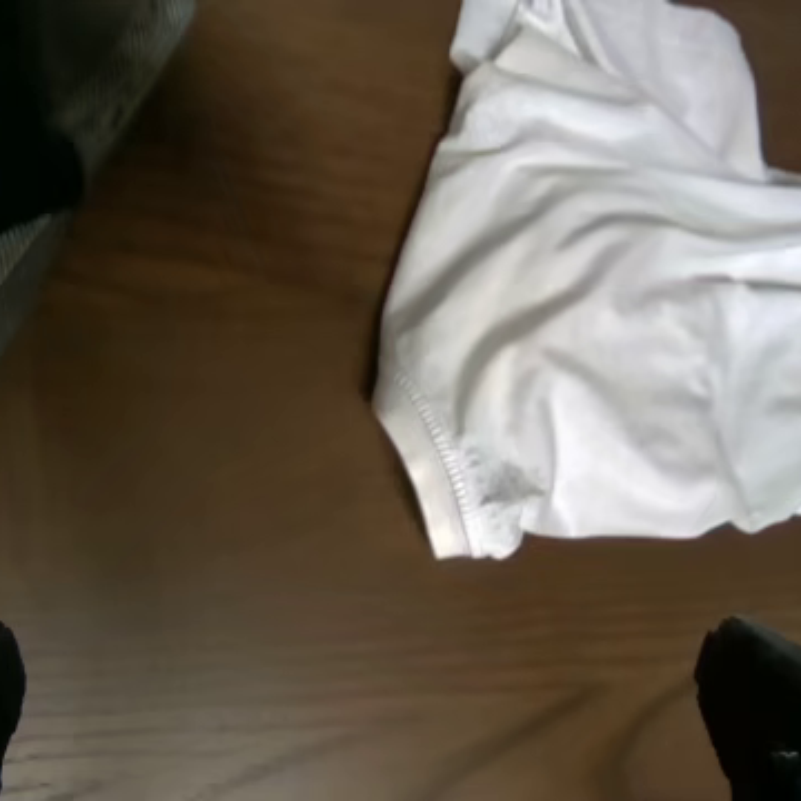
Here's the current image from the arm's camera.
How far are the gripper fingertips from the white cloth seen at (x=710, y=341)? about 34.0 centimeters
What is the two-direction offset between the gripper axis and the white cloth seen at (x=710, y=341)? 18.1 centimeters right, 6.5 centimeters down
